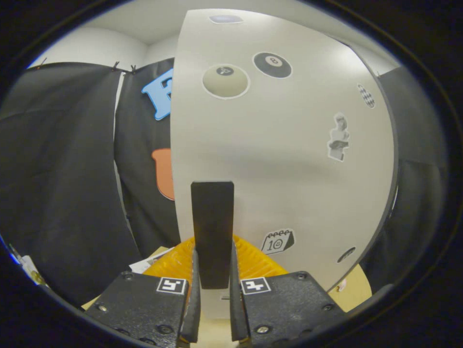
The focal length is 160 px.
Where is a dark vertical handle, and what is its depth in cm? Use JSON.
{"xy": [212, 192], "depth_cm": 10.9}
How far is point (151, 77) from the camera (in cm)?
75.6
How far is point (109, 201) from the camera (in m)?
0.81
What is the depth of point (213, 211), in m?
0.11
